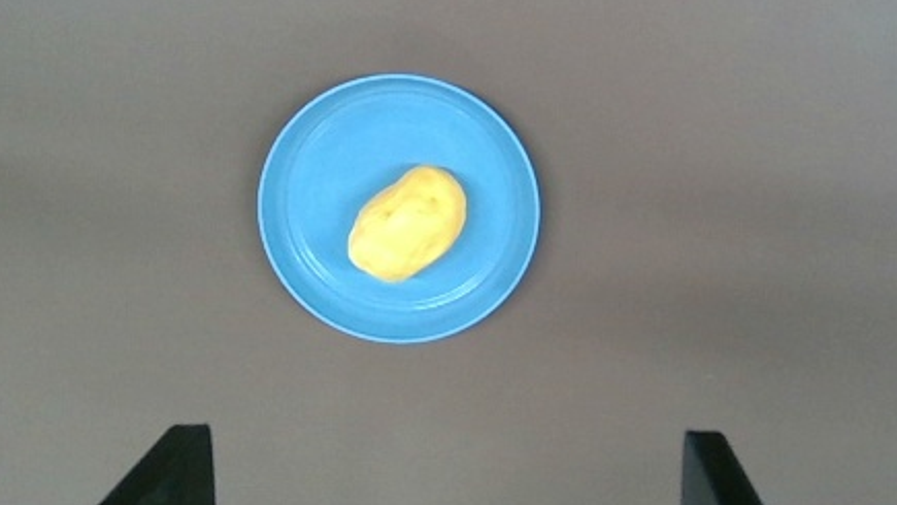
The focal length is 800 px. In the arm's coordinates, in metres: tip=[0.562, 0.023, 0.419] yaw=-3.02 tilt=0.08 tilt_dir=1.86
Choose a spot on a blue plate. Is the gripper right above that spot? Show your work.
Blue plate: at (368, 130)
Going straight down, the gripper lands at: (478, 126)
Error right in the picture: about -0.079 m
Error up in the picture: about -0.002 m
Picture right, in the arm's axes = (cos(yaw), sin(yaw)) = (cos(-3.02), sin(-3.02)) = (-0.993, -0.121)
Picture up, in the arm's axes = (-sin(yaw), cos(yaw)) = (0.121, -0.993)
Move = error right * picture right + error up * picture up = -0.079 * (-0.993, -0.121) + (-0.002) * (0.121, -0.993) = (0.078, 0.012) m
Target = tip + move = (0.562, 0.023) + (0.078, 0.012) = (0.640, 0.035) m
Length of the move = sqrt(0.078^2 + 0.012^2) = 0.079 m
Lined up (within 0.02 m)? 0.079 >= 0.02, so no
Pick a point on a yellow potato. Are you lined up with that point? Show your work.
Yellow potato: at (413, 219)
Going straight down, the gripper lands at: (478, 126)
Error right in the picture: about -0.045 m
Error up in the picture: about -0.058 m
Picture right, in the arm's axes = (cos(yaw), sin(yaw)) = (cos(-3.02), sin(-3.02)) = (-0.993, -0.121)
Picture up, in the arm's axes = (-sin(yaw), cos(yaw)) = (0.121, -0.993)
Move = error right * picture right + error up * picture up = -0.045 * (-0.993, -0.121) + (-0.058) * (0.121, -0.993) = (0.038, 0.063) m
Target = tip + move = (0.562, 0.023) + (0.038, 0.063) = (0.600, 0.086) m
Length of the move = sqrt(0.038^2 + 0.063^2) = 0.074 m
Lined up (within 0.02 m)? 0.074 >= 0.02, so no
